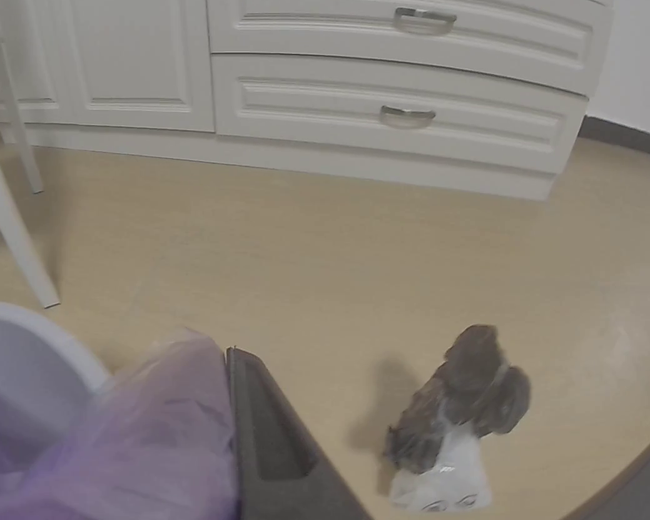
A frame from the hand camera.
Q1. need distance the surface at (446, 370) to the surface at (60, 132)
(in cm)
A1. 99.2

Q2. Give the depth of the surface at (238, 92) relative to the camera. (in cm)
A2. 58.3

Q3. Judging from the image, how far is the surface at (238, 92) from the surface at (340, 147) (cm)?
A3. 24.7

Q4. Need depth of the surface at (60, 132) from the camera. (in cm)
A4. 64.3

Q5. distance from camera to the surface at (253, 142) (cm)?
A5. 67.9

Q6. Order the surface at (446, 370) and the surface at (475, 154) by distance to the camera: which is closest?
A6. surface at (446, 370)

Q7. Depth ordering question: the surface at (259, 348) in front of the surface at (340, 147) relative to the camera? Answer yes or no.
A7. yes

Q8. How far from the surface at (475, 154) is the surface at (253, 142) (cm)?
A8. 48.2

